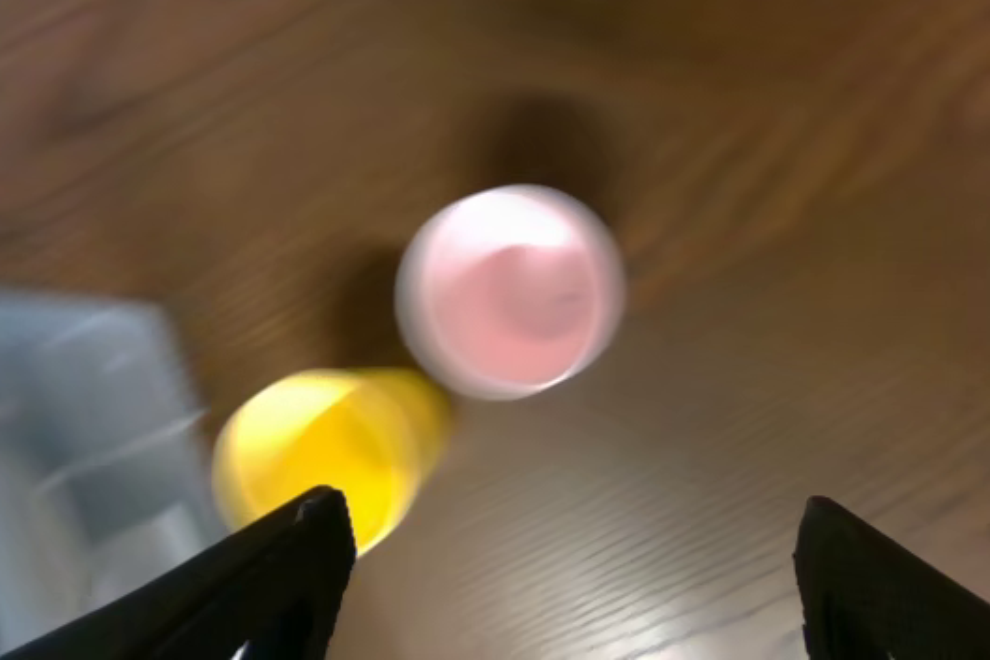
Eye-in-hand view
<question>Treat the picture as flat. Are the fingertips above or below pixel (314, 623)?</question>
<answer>above</answer>
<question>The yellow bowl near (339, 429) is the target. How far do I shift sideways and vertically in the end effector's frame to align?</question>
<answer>left by 9.5 centimetres / down by 7.5 centimetres</answer>
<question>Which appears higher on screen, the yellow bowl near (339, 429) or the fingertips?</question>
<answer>the yellow bowl near (339, 429)</answer>
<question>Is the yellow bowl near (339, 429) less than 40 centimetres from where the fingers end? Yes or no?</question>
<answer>yes</answer>
